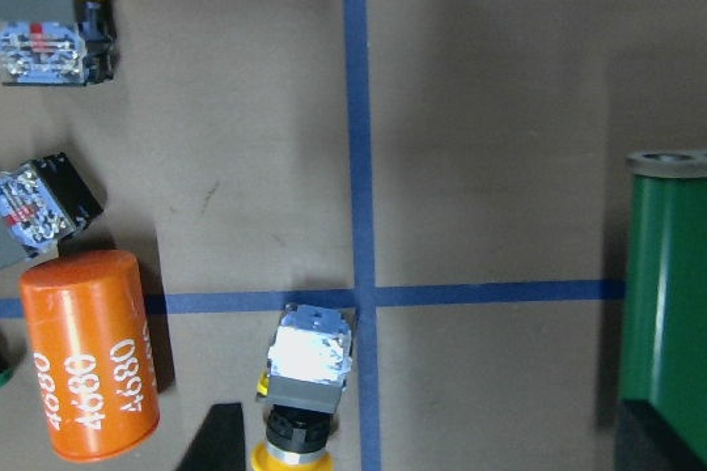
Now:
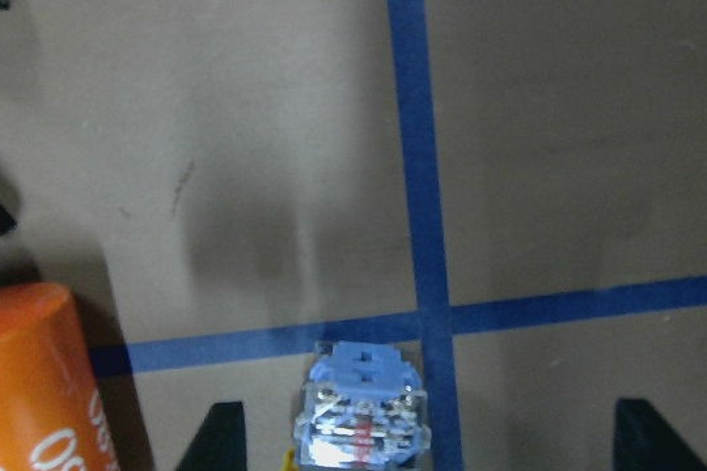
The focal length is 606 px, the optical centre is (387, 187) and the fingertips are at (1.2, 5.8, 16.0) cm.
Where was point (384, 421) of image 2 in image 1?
[324, 352]
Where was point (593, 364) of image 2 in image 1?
[467, 333]
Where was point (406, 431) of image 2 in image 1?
[337, 359]
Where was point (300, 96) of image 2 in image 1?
[288, 146]
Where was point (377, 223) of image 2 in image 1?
[332, 230]
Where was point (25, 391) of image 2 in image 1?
[108, 313]
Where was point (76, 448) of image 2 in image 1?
[134, 352]
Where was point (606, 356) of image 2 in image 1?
[475, 329]
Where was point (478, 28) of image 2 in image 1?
[402, 113]
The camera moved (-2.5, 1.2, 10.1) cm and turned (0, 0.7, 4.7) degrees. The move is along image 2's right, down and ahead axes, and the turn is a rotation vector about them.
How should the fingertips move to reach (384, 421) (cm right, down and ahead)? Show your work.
In image 1: (324, 352)
Lens distortion: small
Without the rotation = (324, 352) rotated by (0, -0.7, -4.7) degrees = (330, 357)
Parallax in y = 357 - 421 = -64 px
Pixels from centre = 357 - 187 = 170 px
Depth = (focal length * move down - pixels from centre * move ahead) / parallax = (606 * 1.2 - 170 * 10.1) / (-64) = (727.2 - 1717) / (-64) = -989.8 / (-64) = 15.5 cm
Right of the camera = (x - centre x) * depth / focal length = (384 - 387) * 15.5 / 606 = -0.1 cm
Down from the camera = (y - centre y) * depth / focal length = (421 - 187) * 15.5 / 606 = 6.0 cm
From the fingertips = (right, down, depth) - fingertips = (-0.1, 6.0, 15.5) - (1.2, 5.8, 16.0) = (-1.3, 0.2, -0.5) cm
Would closing now pinch that exact spot? yes
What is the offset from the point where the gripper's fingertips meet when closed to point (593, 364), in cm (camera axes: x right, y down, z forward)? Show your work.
In image 1: (467, 333)
Lens distortion: small
Without the rotation = (467, 333) rotated by (0, -0.7, -4.7) degrees = (471, 326)
Parallax in x = 471 - 593 = -122 px
Pixels from centre = 471 - 387 = 84 px
Depth = (focal length * move right - pixels from centre * move ahead) / parallax = (606 * (-2.5) - 84 * 10.1) / (-122) = (-1515 - 848.4) / (-122) = -2363.4 / (-122) = 19.4 cm
Right of the camera = (x - centre x) * depth / focal length = (593 - 387) * 19.4 / 606 = 6.6 cm
Down from the camera = (y - centre y) * depth / focal length = (364 - 187) * 19.4 / 606 = 5.7 cm
From the fingertips = (right, down, depth) - fingertips = (6.6, 5.7, 19.4) - (1.2, 5.8, 16.0) = (5.4, -0.1, 3.4) cm
Would closing now pinch that exact spot? no
